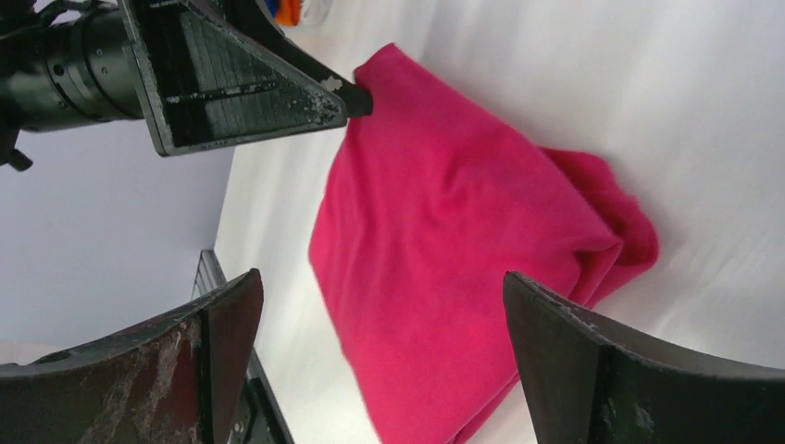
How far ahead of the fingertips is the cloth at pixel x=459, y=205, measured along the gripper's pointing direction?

Still 66 mm.

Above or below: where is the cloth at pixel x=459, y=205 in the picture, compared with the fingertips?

The cloth at pixel x=459, y=205 appears above the fingertips in the picture.

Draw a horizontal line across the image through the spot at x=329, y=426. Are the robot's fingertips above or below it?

In the image, the robot's fingertips are above the spot at x=329, y=426.

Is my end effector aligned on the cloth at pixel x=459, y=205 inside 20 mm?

No

